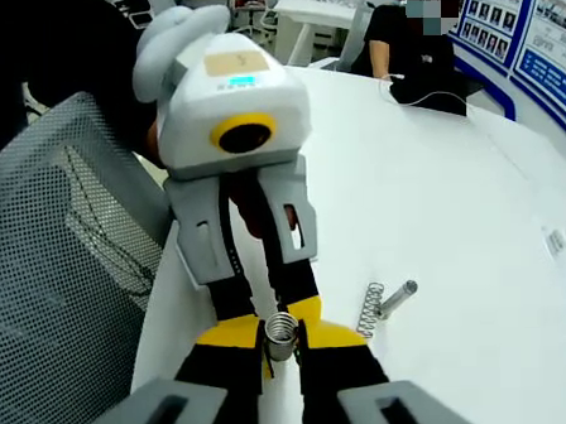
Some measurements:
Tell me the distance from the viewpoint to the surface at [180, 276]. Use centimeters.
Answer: It's about 22.9 centimeters away.
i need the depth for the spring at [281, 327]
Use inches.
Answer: I'd say 4.8 inches.
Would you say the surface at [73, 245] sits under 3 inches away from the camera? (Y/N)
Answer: N
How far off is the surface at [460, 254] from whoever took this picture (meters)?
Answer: 0.269 meters from the camera.
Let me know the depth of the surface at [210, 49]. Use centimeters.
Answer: Estimated at 9.5 centimeters.
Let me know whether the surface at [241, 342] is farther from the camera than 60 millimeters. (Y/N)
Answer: Y
